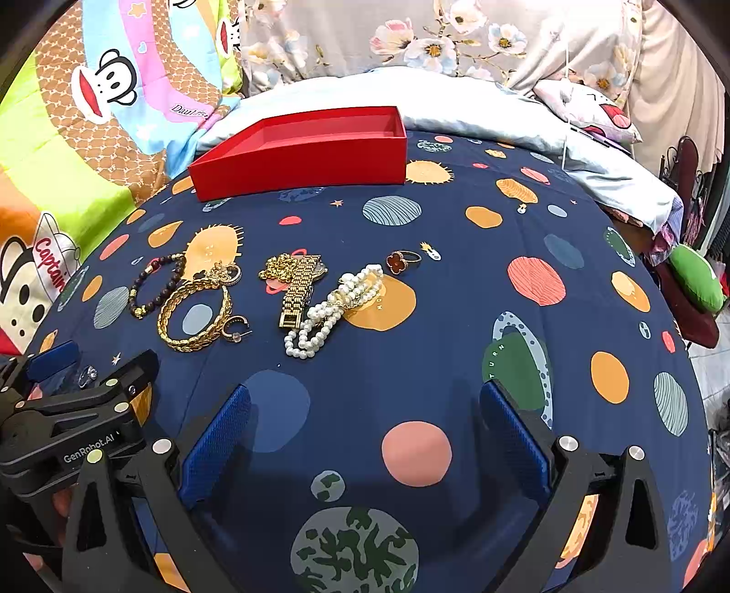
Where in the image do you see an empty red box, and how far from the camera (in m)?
(300, 152), 0.237 m

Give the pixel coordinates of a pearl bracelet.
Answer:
[332, 308]

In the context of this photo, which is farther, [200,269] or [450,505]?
[200,269]

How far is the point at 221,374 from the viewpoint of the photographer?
13.5 centimetres

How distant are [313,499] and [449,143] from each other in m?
0.462

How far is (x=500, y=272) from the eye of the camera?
177mm

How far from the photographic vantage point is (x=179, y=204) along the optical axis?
0.290 meters

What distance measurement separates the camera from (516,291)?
16.5 centimetres

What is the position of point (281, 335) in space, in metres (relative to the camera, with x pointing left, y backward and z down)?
(0.048, -0.152, 0.016)

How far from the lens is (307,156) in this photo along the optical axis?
0.240 meters

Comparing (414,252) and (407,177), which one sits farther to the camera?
(407,177)

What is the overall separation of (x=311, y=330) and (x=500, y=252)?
5.74 inches

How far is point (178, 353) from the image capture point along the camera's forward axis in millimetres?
143

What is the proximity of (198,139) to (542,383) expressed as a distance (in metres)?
0.655

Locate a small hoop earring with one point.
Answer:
(235, 326)

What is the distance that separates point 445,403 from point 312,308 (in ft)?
0.279

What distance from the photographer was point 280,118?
39.7 centimetres

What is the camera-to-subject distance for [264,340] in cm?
15.0

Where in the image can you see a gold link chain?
[297, 284]

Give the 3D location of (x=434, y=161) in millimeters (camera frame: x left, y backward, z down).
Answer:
(-85, -315, -182)

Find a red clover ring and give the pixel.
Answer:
[402,261]

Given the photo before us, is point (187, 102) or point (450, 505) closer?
point (450, 505)

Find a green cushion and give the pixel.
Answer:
[696, 278]
